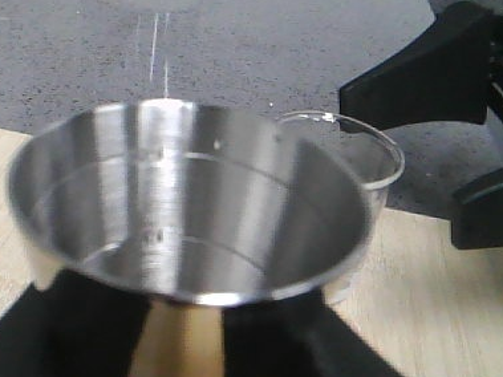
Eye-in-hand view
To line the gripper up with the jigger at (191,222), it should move 0.4 centimetres to the right and 1.5 centimetres up.
